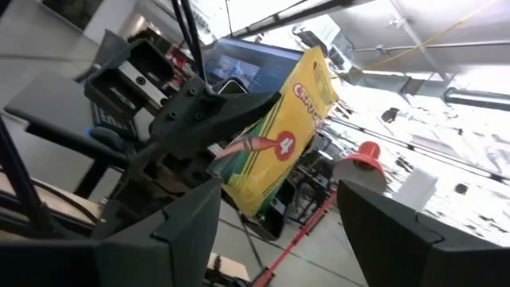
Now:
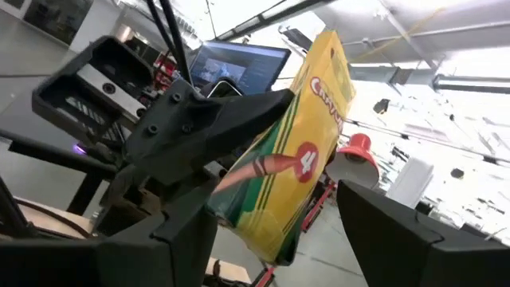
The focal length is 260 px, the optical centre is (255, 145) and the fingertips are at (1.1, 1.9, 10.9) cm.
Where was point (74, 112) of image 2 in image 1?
[113, 98]
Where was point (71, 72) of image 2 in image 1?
[114, 67]
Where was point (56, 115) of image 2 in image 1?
[101, 99]
